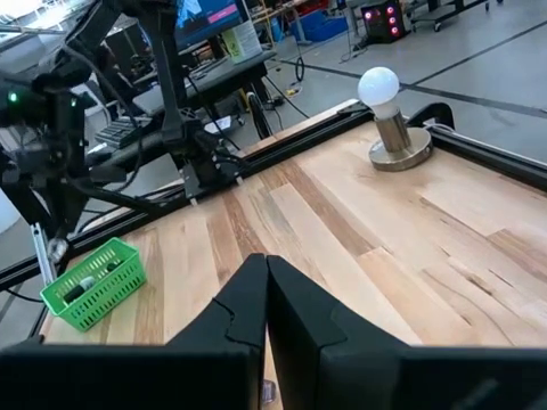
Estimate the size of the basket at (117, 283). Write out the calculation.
Actual span ≈ 14.3 cm
Opposite edges: (57, 315), (138, 253)
Span in the image = sqrt((138 - 57)^2 + (315 - 253)^2) = 102 px
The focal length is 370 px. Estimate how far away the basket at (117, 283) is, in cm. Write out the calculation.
Distance from the camera = focal length * actual span / span in the image = 370 * 14.3 / 102 = 51.9 cm
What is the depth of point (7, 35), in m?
4.56
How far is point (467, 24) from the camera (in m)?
3.83
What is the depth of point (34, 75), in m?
0.53
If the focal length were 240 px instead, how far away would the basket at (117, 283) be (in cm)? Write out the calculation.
Distance from the camera = focal length * actual span / span in the image = 240 * 14.3 / 102 = 33.6 cm
